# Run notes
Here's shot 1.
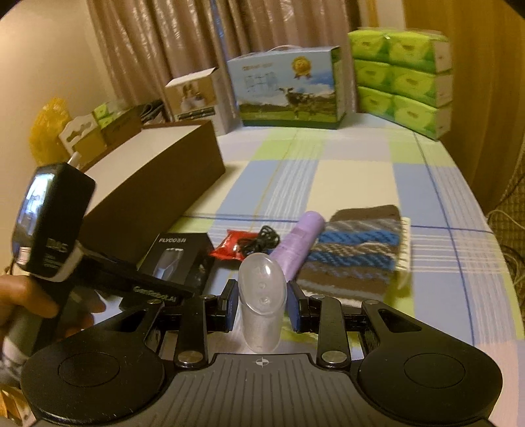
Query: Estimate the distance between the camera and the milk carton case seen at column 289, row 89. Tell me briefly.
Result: I'd estimate 0.524 metres.
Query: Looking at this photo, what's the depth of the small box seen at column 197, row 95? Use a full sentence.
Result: The camera is 0.562 metres from the small box seen at column 197, row 95.
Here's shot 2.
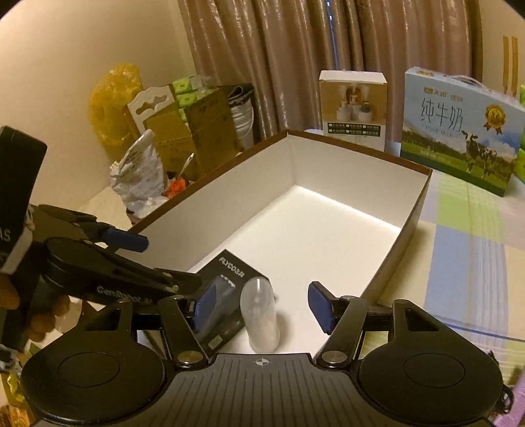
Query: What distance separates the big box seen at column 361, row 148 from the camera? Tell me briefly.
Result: Looks like 0.312 metres.
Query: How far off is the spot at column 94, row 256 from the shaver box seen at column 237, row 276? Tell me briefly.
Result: Somewhere around 0.171 metres.
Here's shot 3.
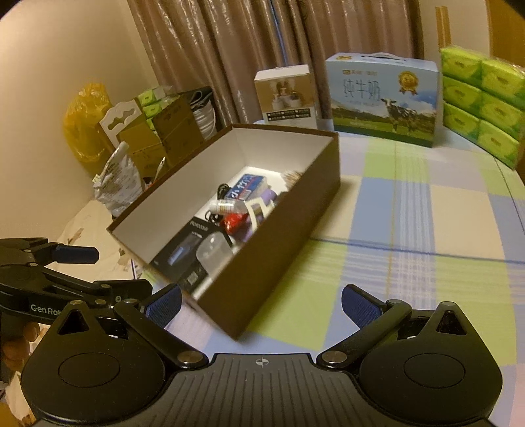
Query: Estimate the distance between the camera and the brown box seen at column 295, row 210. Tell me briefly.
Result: The depth is 0.323 metres.
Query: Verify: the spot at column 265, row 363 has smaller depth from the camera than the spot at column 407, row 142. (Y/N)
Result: Y
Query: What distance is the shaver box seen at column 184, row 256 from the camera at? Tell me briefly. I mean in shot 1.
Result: About 0.292 metres from the camera.
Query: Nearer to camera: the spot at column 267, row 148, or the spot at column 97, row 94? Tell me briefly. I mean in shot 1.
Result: The spot at column 267, row 148 is closer.
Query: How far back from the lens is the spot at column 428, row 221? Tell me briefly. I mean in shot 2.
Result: The depth is 0.338 metres.
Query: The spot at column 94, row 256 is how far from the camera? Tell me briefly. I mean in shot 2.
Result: I'd estimate 0.133 metres.
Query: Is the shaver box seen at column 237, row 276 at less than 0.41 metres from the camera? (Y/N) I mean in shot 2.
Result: Y
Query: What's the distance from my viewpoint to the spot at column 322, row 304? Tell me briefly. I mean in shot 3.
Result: 0.309 metres, roughly.
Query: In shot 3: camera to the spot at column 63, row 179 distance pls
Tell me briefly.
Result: Approximately 1.161 metres.
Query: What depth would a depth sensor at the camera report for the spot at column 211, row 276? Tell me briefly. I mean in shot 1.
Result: I'd say 0.309 metres.
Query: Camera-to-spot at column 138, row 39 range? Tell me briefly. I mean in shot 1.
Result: It's roughly 1.198 metres from the lens.
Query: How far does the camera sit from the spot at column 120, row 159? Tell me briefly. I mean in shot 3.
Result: I'd estimate 0.975 metres.
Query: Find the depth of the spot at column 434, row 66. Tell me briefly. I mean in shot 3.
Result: Roughly 0.360 metres from the viewpoint.
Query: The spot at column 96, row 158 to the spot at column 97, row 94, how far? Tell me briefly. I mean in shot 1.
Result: Best guess: 1.683 metres.
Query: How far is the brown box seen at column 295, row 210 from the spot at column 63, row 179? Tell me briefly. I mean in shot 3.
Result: Just about 1.574 metres.
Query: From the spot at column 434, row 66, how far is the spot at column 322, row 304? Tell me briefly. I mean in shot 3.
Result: 0.561 metres or so.
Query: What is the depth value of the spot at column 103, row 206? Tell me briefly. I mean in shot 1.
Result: Roughly 0.279 metres.
